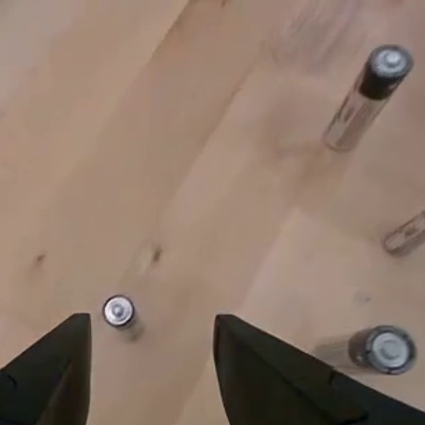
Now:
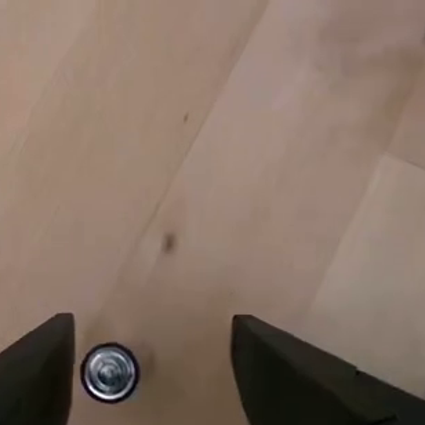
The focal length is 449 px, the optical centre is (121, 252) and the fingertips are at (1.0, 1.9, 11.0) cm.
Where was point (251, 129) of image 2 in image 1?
[212, 186]
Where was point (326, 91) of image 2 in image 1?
[260, 166]
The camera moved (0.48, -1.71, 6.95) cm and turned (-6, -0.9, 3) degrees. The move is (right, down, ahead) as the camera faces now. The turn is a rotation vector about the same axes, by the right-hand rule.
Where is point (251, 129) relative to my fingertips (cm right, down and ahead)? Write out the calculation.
Match in image 1: (212, 186)
Lens distortion: small
With the camera's turn undone = (212, 186) rotated by (6, 0.9, -3) degrees = (217, 132)
Disparity in x = 217 - 251 = -34 px
Pixels from centre = 217 - 121 = 96 px
Depth = (focal length * move right - pixels from centre * move ahead) / disparity = (449 * 0.48 - 96 * 6.95) / (-34) = (215.52 - 667.2) / (-34) = -451.68 / (-34) = 13.3 cm
Right of the camera = (x - centre x) * depth / focal length = (251 - 121) * 13.3 / 449 = 3.9 cm
Down from the camera = (y - centre y) * depth / focal length = (129 - 252) * 13.3 / 449 = -3.6 cm
From the fingertips = (right, down, depth) - fingertips = (3.9, -3.6, 13.3) - (1.0, 1.9, 11.0) = (2.9, -5.5, 2.3) cm
Between the fingers? no
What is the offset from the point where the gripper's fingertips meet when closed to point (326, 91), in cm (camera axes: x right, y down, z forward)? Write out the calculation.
Match in image 1: (260, 166)
Lens distortion: small
With the camera's turn undone = (260, 166) rotated by (6, 0.9, -3) degrees = (266, 108)
Disparity in x = 266 - 326 = -60 px
Pixels from centre = 266 - 121 = 145 px
Depth = (focal length * move right - pixels from centre * move ahead) / disparity = (449 * 0.48 - 145 * 6.95) / (-60) = (215.52 - 1007.75) / (-60) = -792.23 / (-60) = 13.2 cm
Right of the camera = (x - centre x) * depth / focal length = (326 - 121) * 13.2 / 449 = 6.0 cm
Down from the camera = (y - centre y) * depth / focal length = (91 - 252) * 13.2 / 449 = -4.7 cm
From the fingertips = (right, down, depth) - fingertips = (6.0, -4.7, 13.2) - (1.0, 1.9, 11.0) = (5.0, -6.6, 2.2) cm
Between the fingers? no
